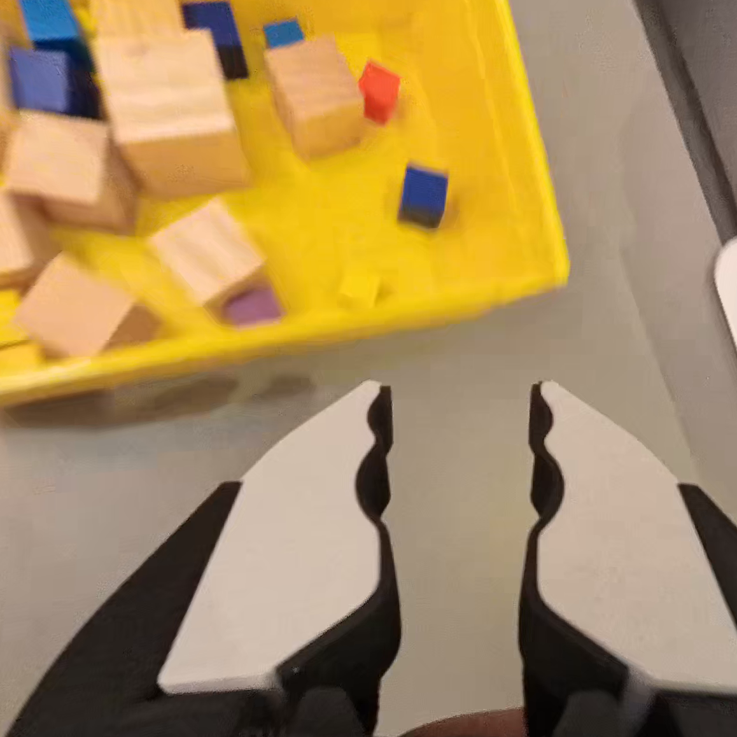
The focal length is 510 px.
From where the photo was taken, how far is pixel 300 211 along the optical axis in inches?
12.60

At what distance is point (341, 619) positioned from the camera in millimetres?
67

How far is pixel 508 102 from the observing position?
0.786 feet

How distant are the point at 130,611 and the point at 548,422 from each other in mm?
81

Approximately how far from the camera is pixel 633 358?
0.324 meters

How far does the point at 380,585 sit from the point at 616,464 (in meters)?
0.050

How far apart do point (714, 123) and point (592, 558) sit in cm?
41.8

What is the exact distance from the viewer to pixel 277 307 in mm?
291

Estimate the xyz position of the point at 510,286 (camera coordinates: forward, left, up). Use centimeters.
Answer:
(22.6, -6.6, 3.6)

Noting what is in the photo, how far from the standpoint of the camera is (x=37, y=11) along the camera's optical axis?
11.42 inches

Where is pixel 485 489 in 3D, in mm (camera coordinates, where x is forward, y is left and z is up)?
(305, -76, -77)

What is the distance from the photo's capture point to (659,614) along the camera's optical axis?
2.35 inches

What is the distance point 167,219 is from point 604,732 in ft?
1.043

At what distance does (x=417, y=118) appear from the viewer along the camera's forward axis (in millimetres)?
329

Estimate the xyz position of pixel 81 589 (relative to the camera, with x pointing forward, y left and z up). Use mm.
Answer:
(289, 144, -118)

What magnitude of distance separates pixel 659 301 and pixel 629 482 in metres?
0.301

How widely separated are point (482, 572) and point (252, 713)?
0.266m

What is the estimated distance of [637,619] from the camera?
6.0cm
